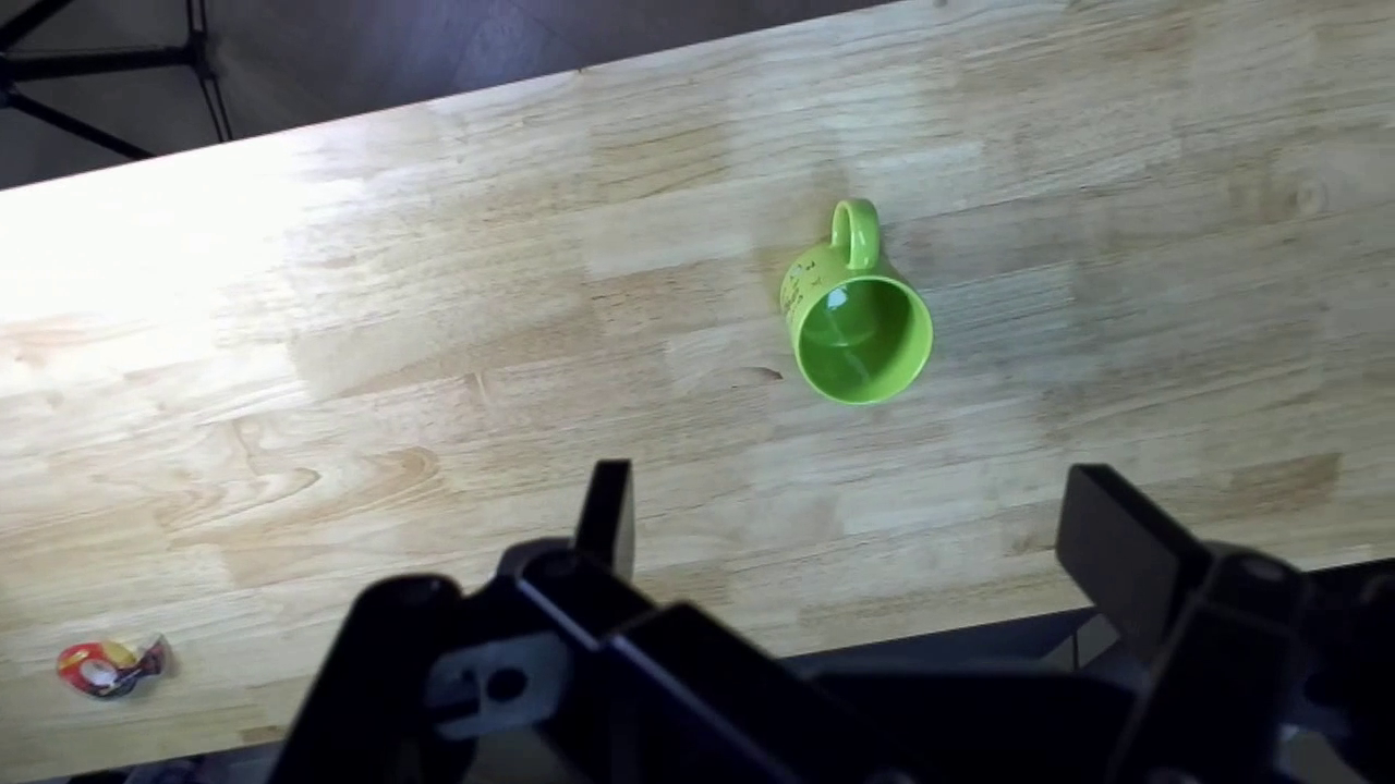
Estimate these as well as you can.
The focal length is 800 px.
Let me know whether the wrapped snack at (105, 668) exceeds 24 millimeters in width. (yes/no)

Yes.

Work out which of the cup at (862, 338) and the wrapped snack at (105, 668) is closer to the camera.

The cup.

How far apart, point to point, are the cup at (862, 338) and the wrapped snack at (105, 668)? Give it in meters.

roughly 0.701 meters

